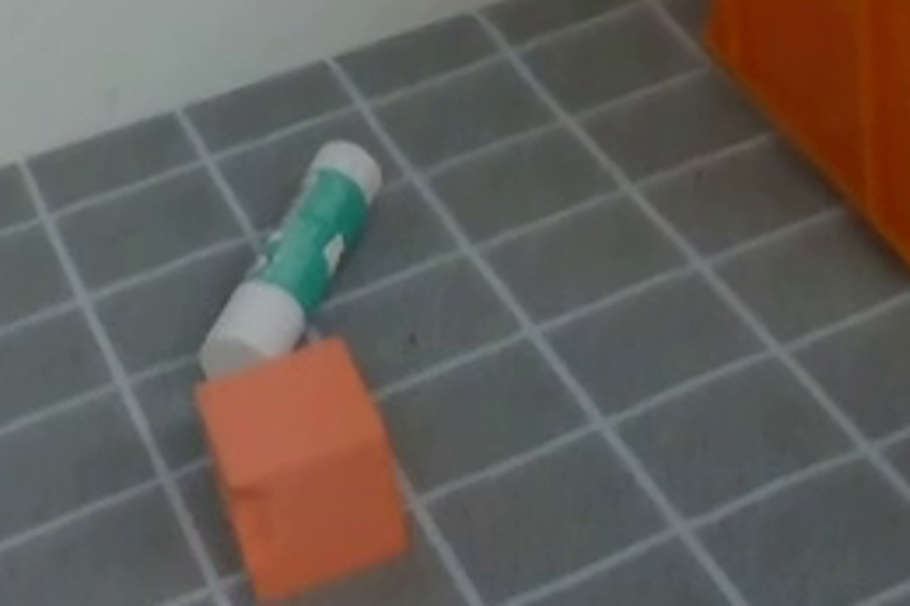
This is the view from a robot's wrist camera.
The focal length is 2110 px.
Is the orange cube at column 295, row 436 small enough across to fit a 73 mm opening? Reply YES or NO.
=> YES.
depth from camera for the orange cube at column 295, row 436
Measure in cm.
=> 46.4 cm.
